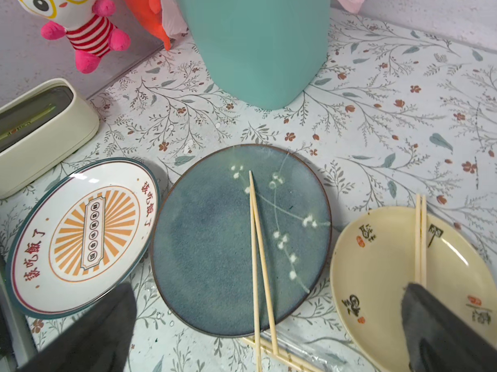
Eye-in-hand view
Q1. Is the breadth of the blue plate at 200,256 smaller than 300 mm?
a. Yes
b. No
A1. a.

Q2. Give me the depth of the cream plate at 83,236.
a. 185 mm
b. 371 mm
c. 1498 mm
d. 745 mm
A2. b.

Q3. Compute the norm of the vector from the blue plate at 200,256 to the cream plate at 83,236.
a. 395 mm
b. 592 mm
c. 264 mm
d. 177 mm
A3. d.

